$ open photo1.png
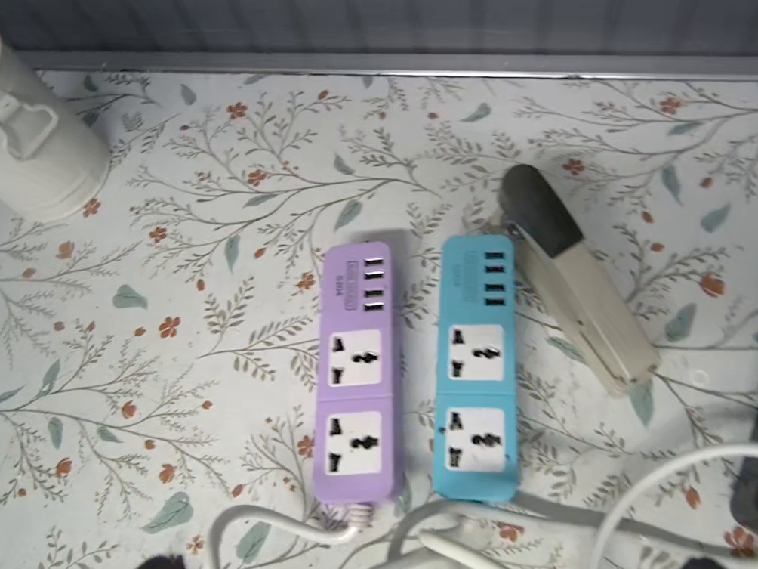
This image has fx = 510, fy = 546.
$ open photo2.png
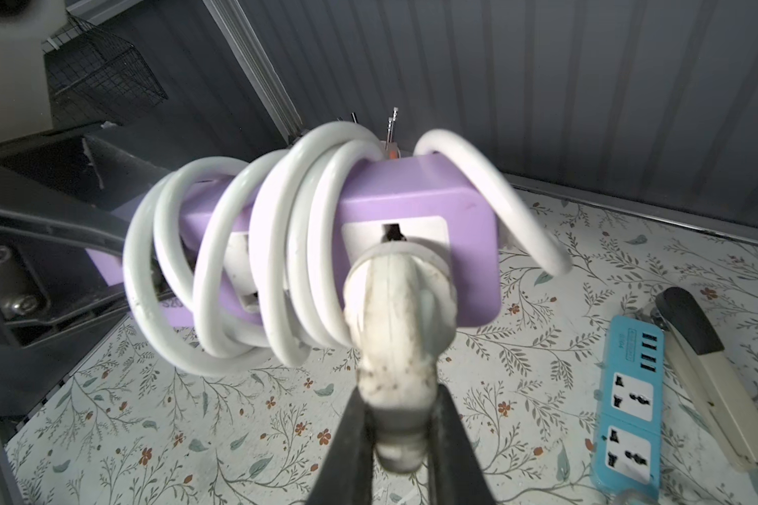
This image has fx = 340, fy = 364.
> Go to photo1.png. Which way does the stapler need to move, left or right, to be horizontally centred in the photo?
left
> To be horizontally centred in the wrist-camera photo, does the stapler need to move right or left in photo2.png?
left
